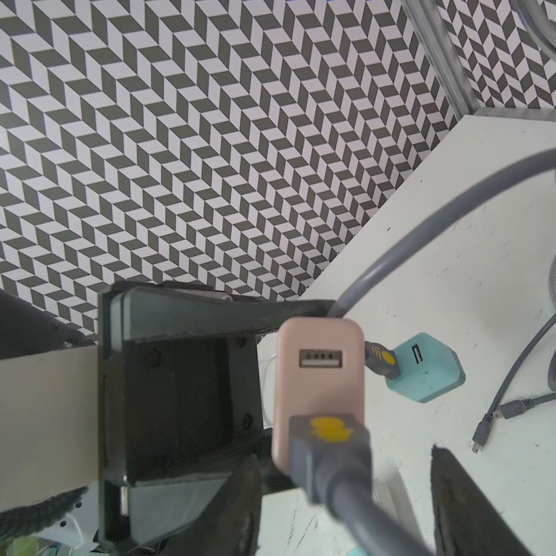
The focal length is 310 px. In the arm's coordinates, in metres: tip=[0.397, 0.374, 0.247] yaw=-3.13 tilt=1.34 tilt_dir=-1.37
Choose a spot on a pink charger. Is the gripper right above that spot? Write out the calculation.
Pink charger: pixel (317, 371)
Spot straight below the gripper: (320, 464)
Gap right in the image ≈ 0.012 m
Gap up in the image ≈ 0.017 m
Image right, in the arm's axes = (cos(yaw), sin(yaw)) = (cos(-3.13), sin(-3.13)) = (-1.000, -0.012)
Image up, in the arm's axes = (-sin(yaw), cos(yaw)) = (0.012, -1.000)
Move = gap right · image right + gap up · image up = 0.012 · (-1.000, -0.012) + 0.017 · (0.012, -1.000) = (-0.012, -0.017) m
Target = tip + move = (0.397, 0.374) + (-0.012, -0.017) = (0.385, 0.357) m
Length of the move = √((-0.012)² + (-0.017)²) = 0.021 m
Lined up (within 0.02 m)? 0.021 ≥ 0.02, so no
